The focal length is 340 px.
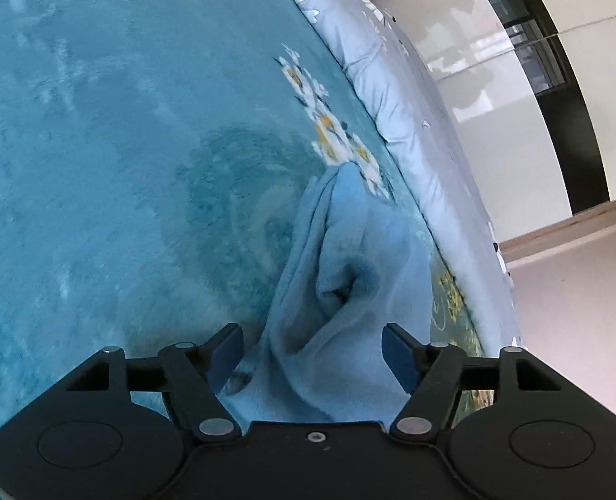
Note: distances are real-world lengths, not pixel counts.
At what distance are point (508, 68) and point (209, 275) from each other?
1.85 metres

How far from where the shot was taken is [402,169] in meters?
0.52

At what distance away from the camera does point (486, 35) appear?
128.4 cm

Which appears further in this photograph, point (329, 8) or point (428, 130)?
point (428, 130)

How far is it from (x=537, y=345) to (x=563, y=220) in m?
1.28

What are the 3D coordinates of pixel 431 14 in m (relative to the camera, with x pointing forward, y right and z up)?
(1.327, 0.621, 1.202)

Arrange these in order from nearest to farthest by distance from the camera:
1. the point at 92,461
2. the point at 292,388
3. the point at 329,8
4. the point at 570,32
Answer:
the point at 92,461 < the point at 292,388 < the point at 329,8 < the point at 570,32

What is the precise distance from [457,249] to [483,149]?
1.37 m

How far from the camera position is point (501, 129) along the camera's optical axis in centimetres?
151.5

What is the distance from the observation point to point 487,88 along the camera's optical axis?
1.43m

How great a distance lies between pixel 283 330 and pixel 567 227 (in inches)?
152.79

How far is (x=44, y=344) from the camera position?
3.52 inches

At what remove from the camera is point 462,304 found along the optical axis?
0.59 metres

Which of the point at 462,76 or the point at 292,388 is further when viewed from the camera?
the point at 462,76

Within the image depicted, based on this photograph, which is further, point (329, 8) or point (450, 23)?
point (450, 23)

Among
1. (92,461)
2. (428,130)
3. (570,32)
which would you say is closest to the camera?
(92,461)

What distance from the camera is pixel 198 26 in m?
0.23

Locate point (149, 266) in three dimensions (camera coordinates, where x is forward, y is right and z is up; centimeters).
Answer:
(13.9, -7.1, -0.8)

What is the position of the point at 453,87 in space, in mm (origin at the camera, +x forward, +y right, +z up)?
(1501, 755, 850)

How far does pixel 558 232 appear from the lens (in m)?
2.91

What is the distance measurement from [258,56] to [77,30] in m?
0.20

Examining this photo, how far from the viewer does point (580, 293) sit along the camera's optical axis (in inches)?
90.91

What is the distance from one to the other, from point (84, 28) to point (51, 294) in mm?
152
